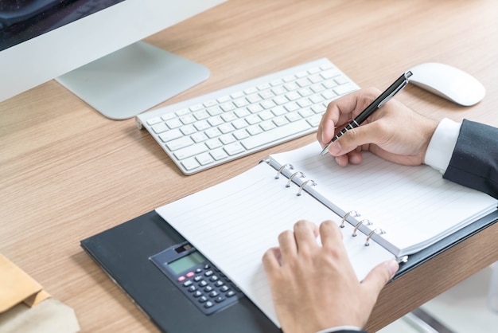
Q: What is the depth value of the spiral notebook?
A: 1128 mm
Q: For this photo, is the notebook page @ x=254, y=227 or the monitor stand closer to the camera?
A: the notebook page
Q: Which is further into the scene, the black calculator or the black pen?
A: the black pen
